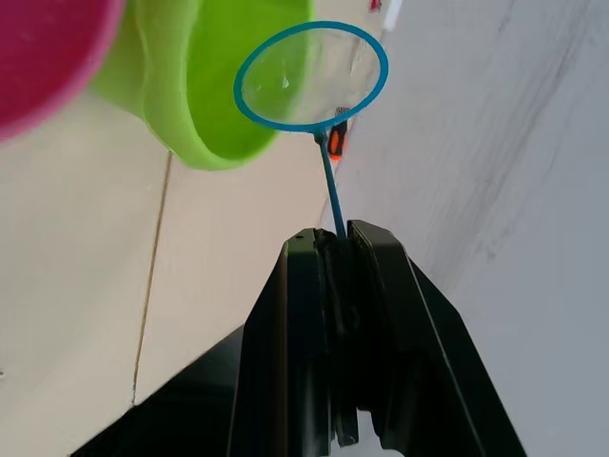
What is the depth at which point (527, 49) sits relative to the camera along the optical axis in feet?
1.69

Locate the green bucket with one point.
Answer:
(209, 105)

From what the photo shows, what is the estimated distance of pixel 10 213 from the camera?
180 mm

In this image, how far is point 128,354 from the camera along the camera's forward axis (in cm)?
31.5

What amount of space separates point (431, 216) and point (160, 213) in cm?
47.0

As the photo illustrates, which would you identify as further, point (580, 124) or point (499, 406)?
point (580, 124)

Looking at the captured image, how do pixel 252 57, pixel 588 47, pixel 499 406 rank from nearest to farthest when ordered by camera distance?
pixel 499 406, pixel 252 57, pixel 588 47

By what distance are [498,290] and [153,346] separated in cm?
52.2

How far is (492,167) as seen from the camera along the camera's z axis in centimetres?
56.7

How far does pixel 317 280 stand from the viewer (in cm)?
6.7

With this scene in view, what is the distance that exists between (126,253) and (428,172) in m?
0.48

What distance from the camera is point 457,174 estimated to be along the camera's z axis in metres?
0.59

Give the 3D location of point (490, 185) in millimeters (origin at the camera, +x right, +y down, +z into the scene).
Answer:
(288, -63, 574)

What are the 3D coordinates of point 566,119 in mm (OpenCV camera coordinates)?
(366, -148, 514)

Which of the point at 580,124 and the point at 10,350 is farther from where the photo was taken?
the point at 580,124

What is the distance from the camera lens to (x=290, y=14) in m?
0.20

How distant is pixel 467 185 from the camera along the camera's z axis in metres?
0.59

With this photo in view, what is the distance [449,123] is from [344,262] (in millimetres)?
567
